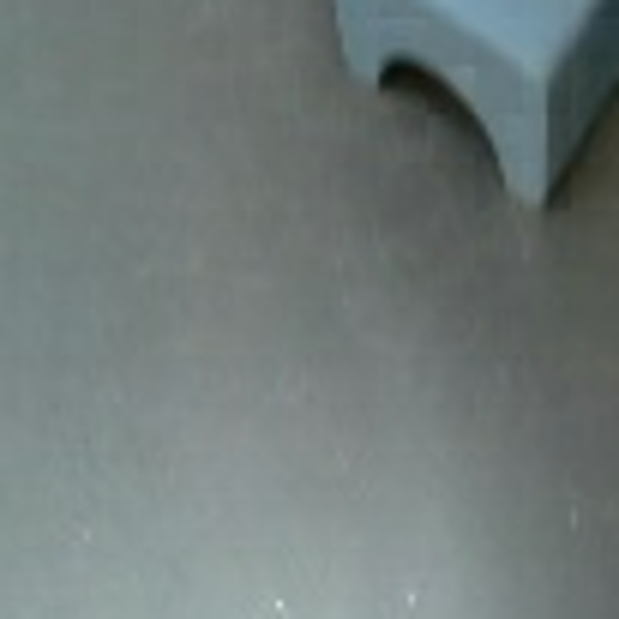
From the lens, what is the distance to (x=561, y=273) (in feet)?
0.431

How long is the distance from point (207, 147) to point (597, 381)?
6.7 centimetres

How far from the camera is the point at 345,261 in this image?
0.139 metres

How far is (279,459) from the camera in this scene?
0.129 m

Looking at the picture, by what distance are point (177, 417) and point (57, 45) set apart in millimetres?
60

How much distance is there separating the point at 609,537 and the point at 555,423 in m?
0.013

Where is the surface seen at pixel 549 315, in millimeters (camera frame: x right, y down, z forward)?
(34, 1, 129)

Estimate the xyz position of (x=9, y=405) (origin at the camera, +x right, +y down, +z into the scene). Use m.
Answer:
(-0.041, 0.010, 0.140)

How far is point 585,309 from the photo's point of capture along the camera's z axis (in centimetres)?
12.8

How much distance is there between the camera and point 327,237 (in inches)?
5.55

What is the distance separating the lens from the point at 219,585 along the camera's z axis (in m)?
0.124

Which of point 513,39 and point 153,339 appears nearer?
point 513,39

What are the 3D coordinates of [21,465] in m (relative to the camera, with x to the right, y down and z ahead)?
(-0.038, 0.015, 0.136)

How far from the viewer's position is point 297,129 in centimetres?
15.0

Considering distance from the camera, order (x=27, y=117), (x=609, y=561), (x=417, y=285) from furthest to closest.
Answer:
1. (x=27, y=117)
2. (x=417, y=285)
3. (x=609, y=561)

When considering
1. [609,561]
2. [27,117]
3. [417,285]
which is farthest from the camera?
[27,117]

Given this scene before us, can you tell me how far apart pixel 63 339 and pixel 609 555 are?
0.079m

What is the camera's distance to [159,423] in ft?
0.441

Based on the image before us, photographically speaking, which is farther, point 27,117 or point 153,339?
point 27,117

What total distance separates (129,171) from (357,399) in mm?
48

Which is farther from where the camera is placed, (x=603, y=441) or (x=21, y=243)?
(x=21, y=243)

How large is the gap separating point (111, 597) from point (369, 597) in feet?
0.107

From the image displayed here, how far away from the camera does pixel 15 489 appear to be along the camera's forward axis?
0.135 m
